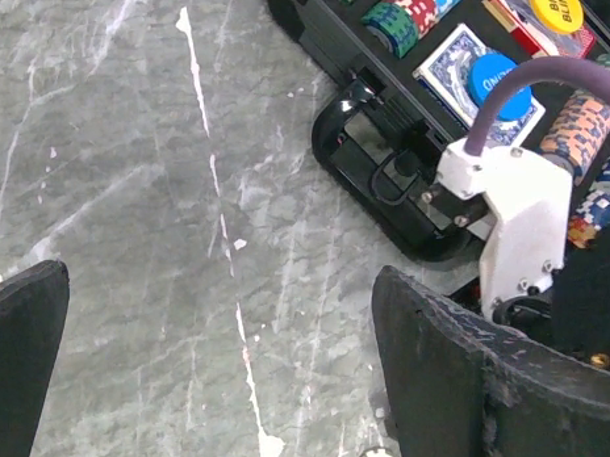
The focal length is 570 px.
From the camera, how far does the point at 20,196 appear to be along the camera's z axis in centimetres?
31.2

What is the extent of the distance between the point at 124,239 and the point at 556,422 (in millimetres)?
300

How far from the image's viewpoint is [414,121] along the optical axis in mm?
401

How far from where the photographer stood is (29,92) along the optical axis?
33.0cm

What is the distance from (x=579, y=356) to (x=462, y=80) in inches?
10.68

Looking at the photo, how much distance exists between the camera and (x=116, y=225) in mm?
333

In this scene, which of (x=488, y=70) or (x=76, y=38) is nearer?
(x=76, y=38)

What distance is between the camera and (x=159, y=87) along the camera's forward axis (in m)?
0.369

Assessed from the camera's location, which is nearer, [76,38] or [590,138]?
[76,38]

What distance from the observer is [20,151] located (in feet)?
1.044

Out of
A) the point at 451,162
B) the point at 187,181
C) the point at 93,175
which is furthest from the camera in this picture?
the point at 187,181

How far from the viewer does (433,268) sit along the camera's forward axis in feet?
1.403

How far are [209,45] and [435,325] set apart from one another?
1.107ft

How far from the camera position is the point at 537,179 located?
25.4 cm

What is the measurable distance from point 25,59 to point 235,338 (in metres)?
0.218

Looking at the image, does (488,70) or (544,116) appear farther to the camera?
(544,116)

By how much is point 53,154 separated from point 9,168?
2.6cm

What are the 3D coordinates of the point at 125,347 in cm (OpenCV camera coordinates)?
(-10.3, 6.8, 31.8)

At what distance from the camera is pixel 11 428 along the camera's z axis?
108 millimetres

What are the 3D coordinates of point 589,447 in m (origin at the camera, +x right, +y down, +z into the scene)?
(0.028, 0.022, 0.061)

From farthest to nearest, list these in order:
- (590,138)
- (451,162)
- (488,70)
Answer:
(590,138) → (488,70) → (451,162)

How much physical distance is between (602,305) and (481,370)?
10.5 cm

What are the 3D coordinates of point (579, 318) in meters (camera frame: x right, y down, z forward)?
(0.080, 0.026, 0.177)
